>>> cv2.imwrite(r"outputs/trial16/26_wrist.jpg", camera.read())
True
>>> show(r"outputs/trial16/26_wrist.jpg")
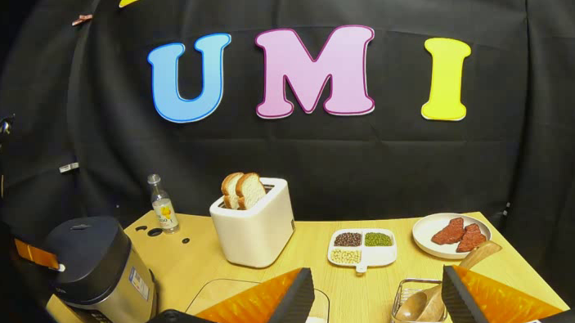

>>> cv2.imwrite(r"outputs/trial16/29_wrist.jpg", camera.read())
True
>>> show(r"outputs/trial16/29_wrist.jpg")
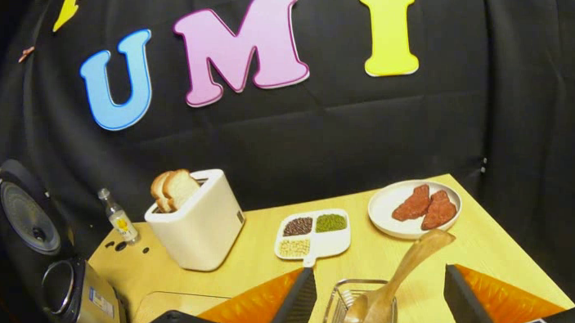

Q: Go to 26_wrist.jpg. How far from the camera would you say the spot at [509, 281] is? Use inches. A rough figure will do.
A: 13 inches
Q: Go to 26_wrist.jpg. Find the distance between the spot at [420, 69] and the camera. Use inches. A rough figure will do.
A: 28 inches
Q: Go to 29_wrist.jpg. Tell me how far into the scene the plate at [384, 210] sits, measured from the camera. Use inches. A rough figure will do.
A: 21 inches
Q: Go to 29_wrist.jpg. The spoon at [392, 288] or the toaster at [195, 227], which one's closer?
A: The spoon
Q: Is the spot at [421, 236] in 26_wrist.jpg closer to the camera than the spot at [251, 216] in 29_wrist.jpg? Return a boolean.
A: True
